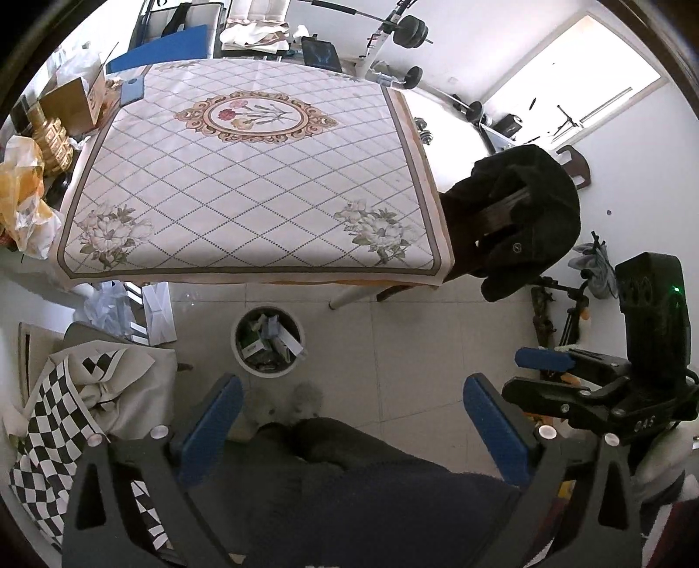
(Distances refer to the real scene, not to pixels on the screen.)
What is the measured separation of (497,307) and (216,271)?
1.715 m

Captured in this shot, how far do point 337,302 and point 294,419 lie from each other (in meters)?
0.506

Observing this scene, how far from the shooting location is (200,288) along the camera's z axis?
0.989 metres

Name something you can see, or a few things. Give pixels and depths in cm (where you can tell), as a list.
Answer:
- black coat [520, 223]: 87.5 cm
- round white trash bin [268, 341]: 88.9 cm
- table [245, 175]: 43.7 cm
- seat [66, 402]

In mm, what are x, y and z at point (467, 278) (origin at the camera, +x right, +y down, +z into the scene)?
(722, -119, 1560)

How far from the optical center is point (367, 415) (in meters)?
1.124

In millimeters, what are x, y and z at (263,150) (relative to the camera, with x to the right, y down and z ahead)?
(-180, -298, 465)

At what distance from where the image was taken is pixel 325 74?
60.7 cm

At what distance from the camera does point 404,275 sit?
54.9 centimetres

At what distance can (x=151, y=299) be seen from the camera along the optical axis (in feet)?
2.853

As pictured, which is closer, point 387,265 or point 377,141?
point 387,265

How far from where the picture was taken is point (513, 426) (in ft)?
0.230

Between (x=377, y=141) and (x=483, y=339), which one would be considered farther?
(x=483, y=339)

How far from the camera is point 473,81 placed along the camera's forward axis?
2.026 meters

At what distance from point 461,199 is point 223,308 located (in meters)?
1.118

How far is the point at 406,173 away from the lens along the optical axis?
1.962 ft

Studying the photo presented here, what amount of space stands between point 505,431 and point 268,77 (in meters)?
0.837

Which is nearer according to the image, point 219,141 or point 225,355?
point 219,141
